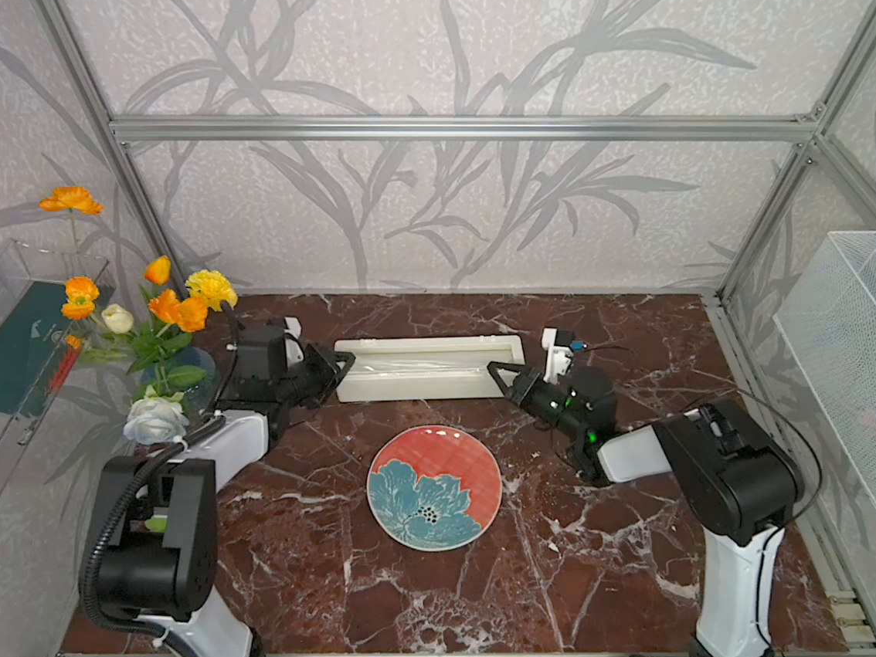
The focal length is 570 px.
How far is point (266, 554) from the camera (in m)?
0.88
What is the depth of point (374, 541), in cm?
88.7
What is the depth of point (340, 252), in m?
1.20
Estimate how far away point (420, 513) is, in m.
0.91
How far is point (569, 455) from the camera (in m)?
0.81
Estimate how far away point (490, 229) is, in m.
1.15
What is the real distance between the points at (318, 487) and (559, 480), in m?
0.40
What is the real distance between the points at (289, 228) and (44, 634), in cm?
78.2
